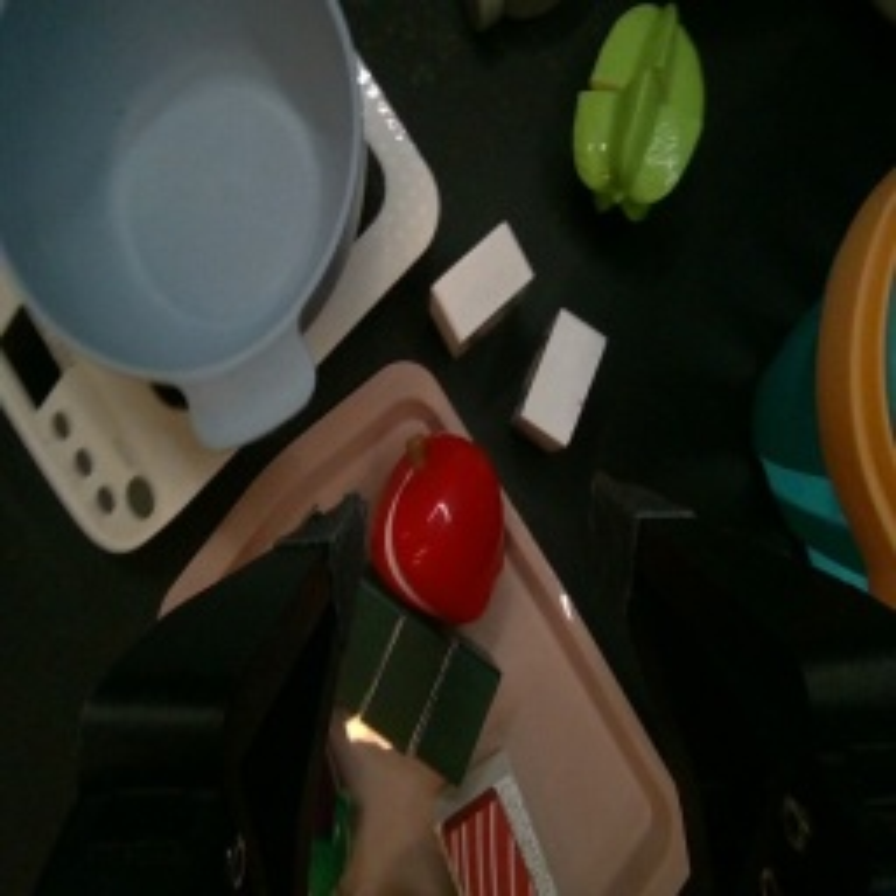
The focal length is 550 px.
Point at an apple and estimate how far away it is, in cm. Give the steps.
Position in the image: (439, 526)
Edges: (380, 503), (502, 547)
Apparent size = sqrt((502 - 380)^2 + (547 - 503)^2) = 130 px
Physical size: about 4.8 cm
Depth = focal length * physical size / apparent size = 550 * 4.8 / 130 = 20.3 cm
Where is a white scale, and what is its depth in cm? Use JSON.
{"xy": [89, 386], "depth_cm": 22.9}
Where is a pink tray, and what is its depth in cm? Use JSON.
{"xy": [614, 827], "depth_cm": 23.9}
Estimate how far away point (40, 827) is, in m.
0.241
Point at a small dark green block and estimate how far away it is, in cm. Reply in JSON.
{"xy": [418, 687], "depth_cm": 20.6}
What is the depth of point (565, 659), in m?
0.243
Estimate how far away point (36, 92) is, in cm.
18.2
